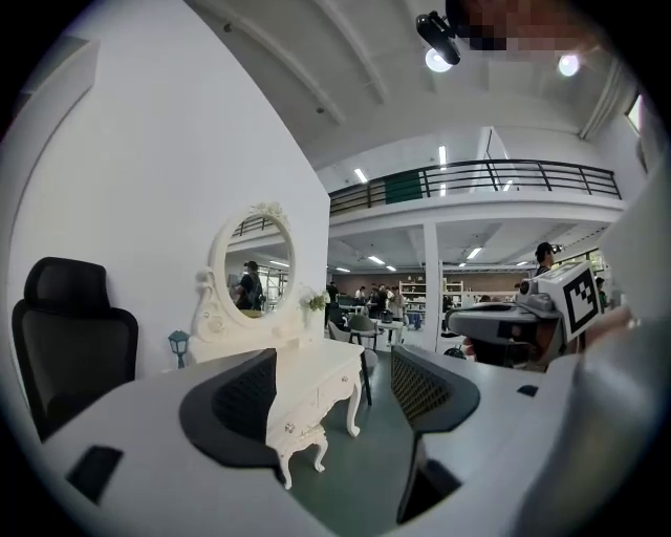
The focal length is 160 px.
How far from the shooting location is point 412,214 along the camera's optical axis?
2.876 metres

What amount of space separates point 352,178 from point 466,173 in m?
3.558

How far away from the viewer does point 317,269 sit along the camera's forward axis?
4.235ft

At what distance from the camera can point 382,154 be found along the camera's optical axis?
4.086 m

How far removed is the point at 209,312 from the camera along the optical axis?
0.548 metres

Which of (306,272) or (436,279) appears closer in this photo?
(306,272)

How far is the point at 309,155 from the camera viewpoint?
4.355 meters

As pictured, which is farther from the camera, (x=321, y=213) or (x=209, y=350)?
(x=321, y=213)

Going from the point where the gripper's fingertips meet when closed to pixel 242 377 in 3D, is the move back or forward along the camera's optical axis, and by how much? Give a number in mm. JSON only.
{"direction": "back", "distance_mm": 56}

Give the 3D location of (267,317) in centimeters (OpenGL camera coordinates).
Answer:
(-38.1, -27.5, -82.9)

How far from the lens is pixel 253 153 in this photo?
76.4 centimetres

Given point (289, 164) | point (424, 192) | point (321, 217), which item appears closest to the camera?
point (289, 164)

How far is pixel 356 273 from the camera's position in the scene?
6.926 m

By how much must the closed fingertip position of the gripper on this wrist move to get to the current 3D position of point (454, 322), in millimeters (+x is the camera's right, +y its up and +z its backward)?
(132, -10, -45)

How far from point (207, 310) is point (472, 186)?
171.04 inches

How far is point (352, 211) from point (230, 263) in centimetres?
349.6

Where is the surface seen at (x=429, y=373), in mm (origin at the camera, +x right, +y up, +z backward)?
(40, -45, -54)

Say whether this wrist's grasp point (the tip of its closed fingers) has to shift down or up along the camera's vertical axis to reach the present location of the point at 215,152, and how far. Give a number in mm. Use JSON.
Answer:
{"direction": "up", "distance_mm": 649}

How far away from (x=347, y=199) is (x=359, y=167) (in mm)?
1723

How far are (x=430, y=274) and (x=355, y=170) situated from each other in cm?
413.2

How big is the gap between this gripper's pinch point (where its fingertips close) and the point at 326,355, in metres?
0.830

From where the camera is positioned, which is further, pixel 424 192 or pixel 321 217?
pixel 424 192

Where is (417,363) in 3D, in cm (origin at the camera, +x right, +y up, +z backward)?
(3.9, -4.5, -6.4)

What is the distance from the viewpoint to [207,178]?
0.566m

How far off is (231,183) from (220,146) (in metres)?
0.232

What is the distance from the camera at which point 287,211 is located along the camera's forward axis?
3.294 ft

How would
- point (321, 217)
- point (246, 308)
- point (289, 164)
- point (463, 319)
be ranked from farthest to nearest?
1. point (321, 217)
2. point (289, 164)
3. point (246, 308)
4. point (463, 319)
